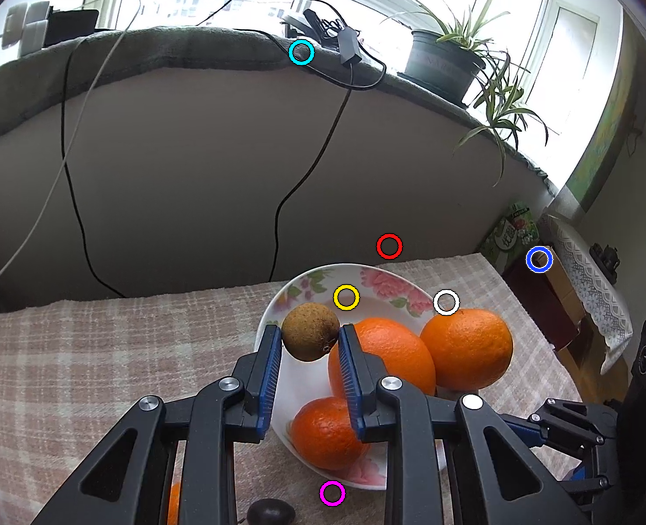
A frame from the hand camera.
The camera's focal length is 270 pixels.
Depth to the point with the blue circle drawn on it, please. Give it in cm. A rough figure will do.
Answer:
61
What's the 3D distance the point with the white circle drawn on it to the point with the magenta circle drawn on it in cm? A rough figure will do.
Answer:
24
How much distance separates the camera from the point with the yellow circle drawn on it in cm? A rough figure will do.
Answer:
22
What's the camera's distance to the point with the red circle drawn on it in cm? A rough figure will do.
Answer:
52
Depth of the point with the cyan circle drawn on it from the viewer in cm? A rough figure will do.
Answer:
20
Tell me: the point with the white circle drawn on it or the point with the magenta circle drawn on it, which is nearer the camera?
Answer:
point with the magenta circle drawn on it
